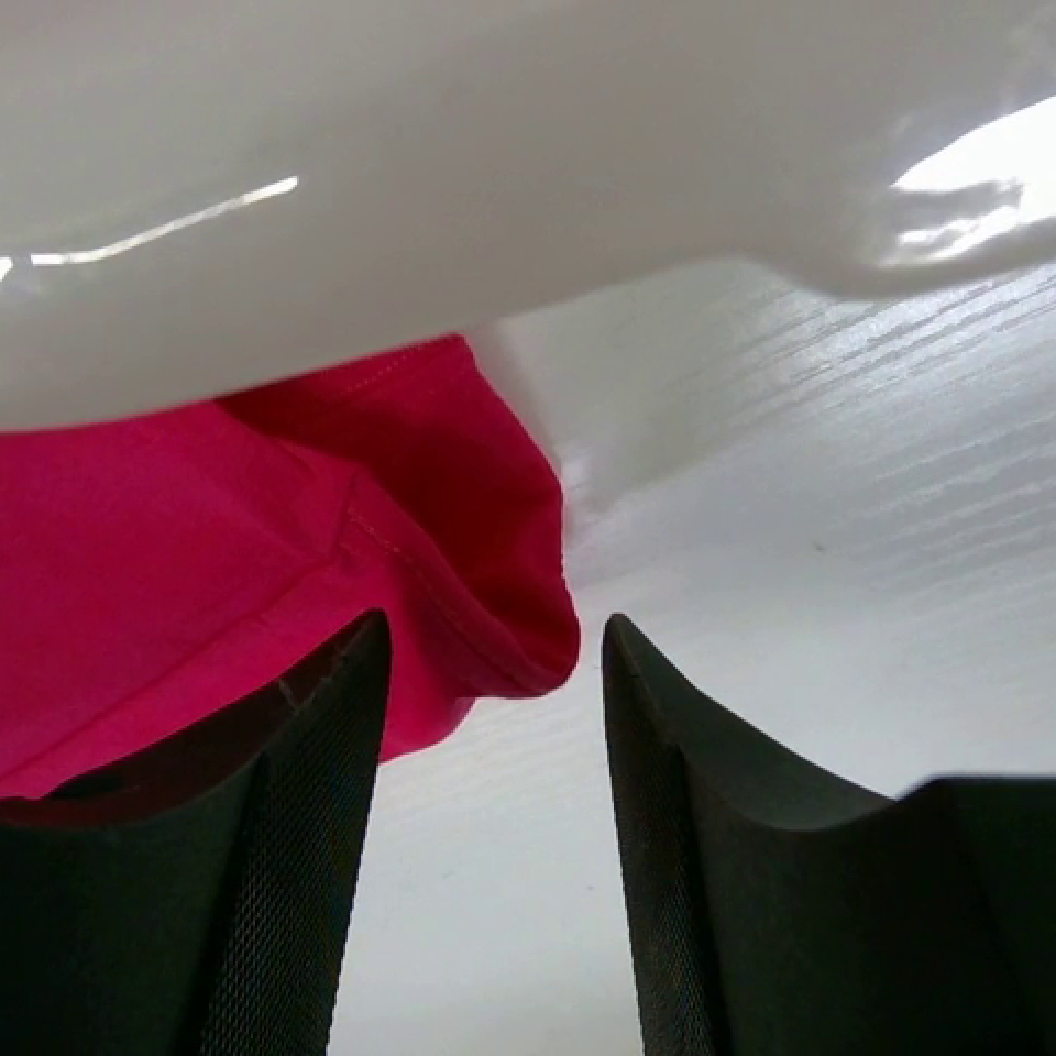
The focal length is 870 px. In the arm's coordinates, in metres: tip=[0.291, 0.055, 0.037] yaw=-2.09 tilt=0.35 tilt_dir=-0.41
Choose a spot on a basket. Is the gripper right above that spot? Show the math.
Basket: pixel (465, 177)
Where the gripper would land: (500, 585)
Offset right in the image ≈ -0.006 m
Offset up in the image ≈ 0.070 m
Image right, in the arm's axes = (cos(yaw), sin(yaw)) = (cos(-2.09), sin(-2.09)) = (-0.496, -0.868)
Image up, in the arm's axes = (-sin(yaw), cos(yaw)) = (0.868, -0.496)
Move = offset right · image right + offset up · image up = -0.006 · (-0.496, -0.868) + 0.070 · (0.868, -0.496) = (0.064, -0.030) m
Goal = tip + move = (0.291, 0.055) + (0.064, -0.030) = (0.355, 0.025) m
Distance to move = √(0.064² + (-0.030)²) = 0.071 m
Lined up (within 0.02 m)? 0.071 ≥ 0.02, so no
